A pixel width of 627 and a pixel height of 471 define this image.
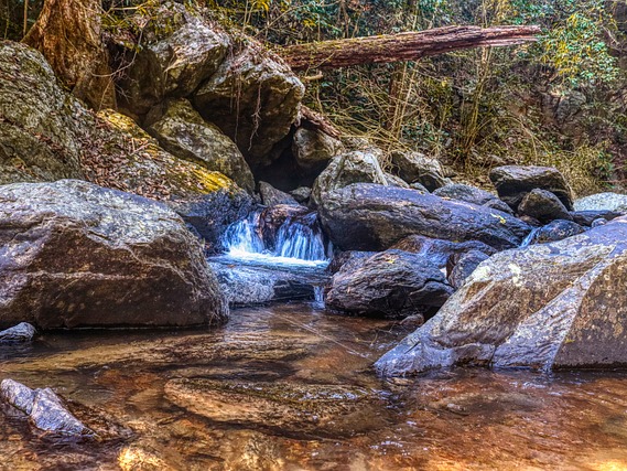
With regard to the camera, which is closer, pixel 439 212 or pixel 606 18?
pixel 439 212

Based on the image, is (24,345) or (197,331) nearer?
(24,345)

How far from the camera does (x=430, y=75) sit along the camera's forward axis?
14.0 meters

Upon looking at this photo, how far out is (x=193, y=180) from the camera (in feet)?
22.5

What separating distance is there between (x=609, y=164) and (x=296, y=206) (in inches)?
453

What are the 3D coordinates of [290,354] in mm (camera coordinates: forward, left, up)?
(3112, 146, -753)

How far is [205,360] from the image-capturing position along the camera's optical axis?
288 cm

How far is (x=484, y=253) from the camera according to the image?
599 cm

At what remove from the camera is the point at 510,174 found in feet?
31.5

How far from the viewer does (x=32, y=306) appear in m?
3.15

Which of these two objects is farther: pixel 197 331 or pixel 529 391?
pixel 197 331

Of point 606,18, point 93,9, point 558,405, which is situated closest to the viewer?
point 558,405

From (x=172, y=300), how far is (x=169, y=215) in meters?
0.66

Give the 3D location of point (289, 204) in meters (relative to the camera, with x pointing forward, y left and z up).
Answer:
(8.63, 0.43, 0.54)

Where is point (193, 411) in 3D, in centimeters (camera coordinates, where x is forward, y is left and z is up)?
(208, 51, -75)

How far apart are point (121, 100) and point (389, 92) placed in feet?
23.1

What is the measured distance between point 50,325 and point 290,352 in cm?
159

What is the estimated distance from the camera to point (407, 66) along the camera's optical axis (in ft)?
40.7

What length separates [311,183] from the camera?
10.1 meters

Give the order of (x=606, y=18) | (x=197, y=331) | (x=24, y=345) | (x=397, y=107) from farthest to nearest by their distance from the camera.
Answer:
(x=606, y=18), (x=397, y=107), (x=197, y=331), (x=24, y=345)

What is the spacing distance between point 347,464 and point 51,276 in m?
2.37

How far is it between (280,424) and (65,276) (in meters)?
1.96

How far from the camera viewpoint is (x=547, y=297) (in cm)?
306
